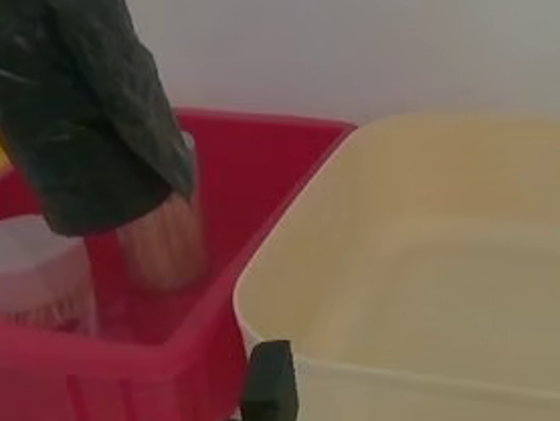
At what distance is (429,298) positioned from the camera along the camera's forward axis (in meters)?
0.422

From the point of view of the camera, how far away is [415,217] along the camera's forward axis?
1.560 feet

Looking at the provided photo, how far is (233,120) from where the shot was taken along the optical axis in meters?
0.484

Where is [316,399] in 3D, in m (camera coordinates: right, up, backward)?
(0.014, -0.067, -0.286)

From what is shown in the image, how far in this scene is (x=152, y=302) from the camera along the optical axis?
436 mm

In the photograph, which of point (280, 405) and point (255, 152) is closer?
point (280, 405)

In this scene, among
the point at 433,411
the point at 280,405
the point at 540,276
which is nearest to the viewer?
the point at 280,405

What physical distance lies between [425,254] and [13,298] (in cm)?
22.2

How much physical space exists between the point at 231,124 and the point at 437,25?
0.141 m

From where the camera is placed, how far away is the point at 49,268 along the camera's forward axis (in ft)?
1.101

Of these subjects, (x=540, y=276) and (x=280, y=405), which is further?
(x=540, y=276)

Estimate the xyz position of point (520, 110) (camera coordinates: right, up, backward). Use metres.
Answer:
(0.152, 0.064, -0.488)

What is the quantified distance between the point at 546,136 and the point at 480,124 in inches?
1.55

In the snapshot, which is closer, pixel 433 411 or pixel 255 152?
pixel 433 411

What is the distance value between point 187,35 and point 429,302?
25.4cm

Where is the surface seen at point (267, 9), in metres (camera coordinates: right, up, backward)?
(-0.007, 0.130, -0.520)

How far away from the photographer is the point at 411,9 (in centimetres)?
48.6

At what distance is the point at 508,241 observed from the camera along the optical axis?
45.6 centimetres

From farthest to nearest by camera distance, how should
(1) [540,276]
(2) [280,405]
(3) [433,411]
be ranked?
1. (1) [540,276]
2. (3) [433,411]
3. (2) [280,405]

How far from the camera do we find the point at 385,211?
46.6 cm

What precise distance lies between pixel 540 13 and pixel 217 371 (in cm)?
29.2

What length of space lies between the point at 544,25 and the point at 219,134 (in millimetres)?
208

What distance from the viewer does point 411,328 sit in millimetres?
404
